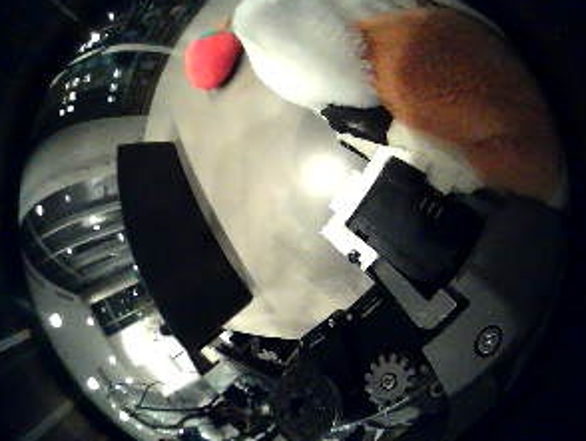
Question: Could you figure out which of the surface at 250,286 and the surface at 212,154 is farther away? Tell me briefly.
Answer: The surface at 250,286 is the farther one.

Question: Need to know if the surface at 301,170 is further from the camera than the surface at 301,288.
Answer: nope

Question: Let me know the depth of the surface at 274,310. Tell me briefly.
Answer: It's 22.1 cm away.

Question: The surface at 250,182 is how far from the surface at 274,310? Tell me briefly.
Answer: That's roughly 19.7 cm.

Question: Find the depth of the surface at 250,182. Tell me briefly.
Answer: Depth: 17.1 cm.

Question: What is the Euclidean distance between the surface at 301,170 and the surface at 250,286? Tell me briefly.
Answer: It's about 20.4 cm.

Question: Distance of the surface at 208,282 from the lens? Tell me briefly.
Answer: The depth is 20.3 cm.

Question: Estimate the real-world distance between the surface at 301,288 and the surface at 208,282. Tell me briefly.
Answer: Looks like 14.4 cm.

